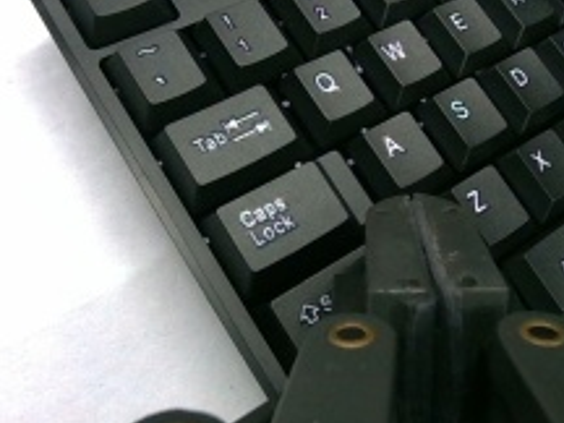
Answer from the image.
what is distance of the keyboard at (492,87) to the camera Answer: 5in
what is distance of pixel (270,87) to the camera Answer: 5in
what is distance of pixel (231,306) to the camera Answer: 4in
